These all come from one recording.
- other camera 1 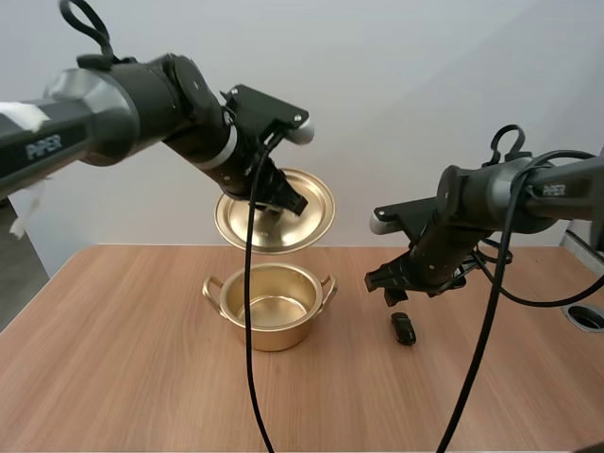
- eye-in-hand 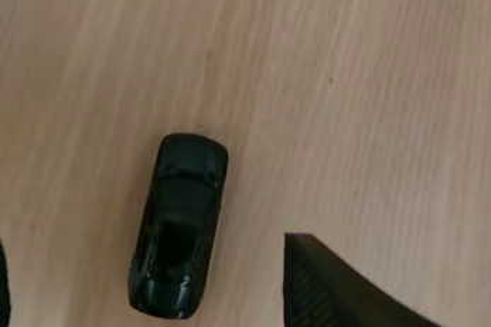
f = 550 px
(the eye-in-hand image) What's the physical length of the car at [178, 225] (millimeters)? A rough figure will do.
67 millimetres
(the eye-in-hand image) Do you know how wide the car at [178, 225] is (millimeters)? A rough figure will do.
27 millimetres
